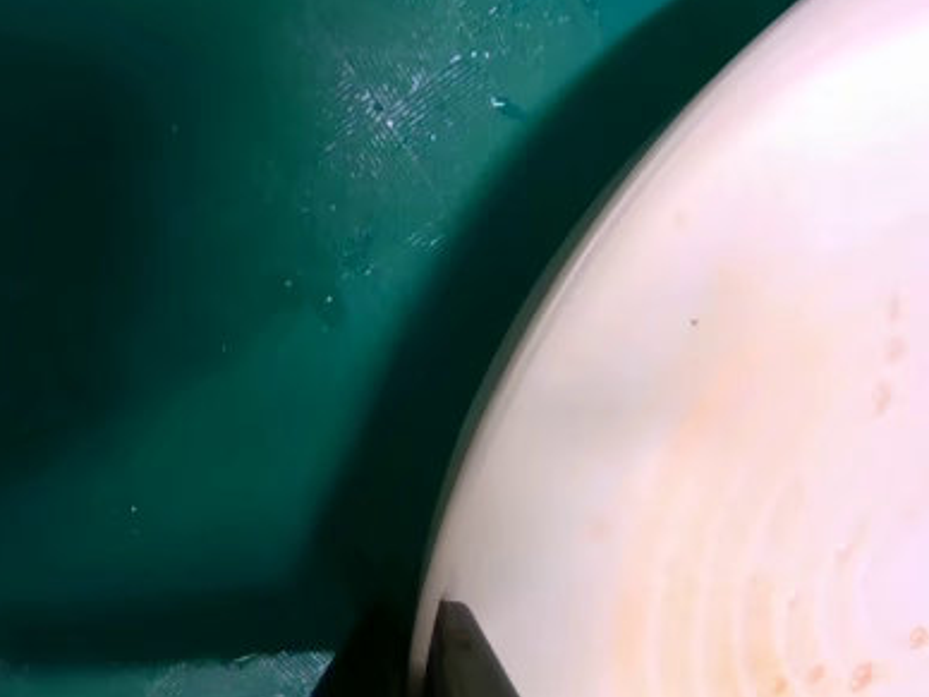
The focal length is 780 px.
1. How far sideways, vertically and forward or back is the tray at x=796, y=386 from the tool tip (centimetres)?
5.3 cm right, 2.3 cm up and 2.3 cm forward.
2. How far sideways, vertically and forward or back is the plate at x=846, y=458 from the tool tip (centimetres)?
6.3 cm right, 1.1 cm up and 2.4 cm forward.
